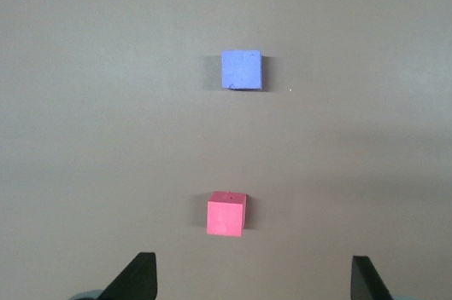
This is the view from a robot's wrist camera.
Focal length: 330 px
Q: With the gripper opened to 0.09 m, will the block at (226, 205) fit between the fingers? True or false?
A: true
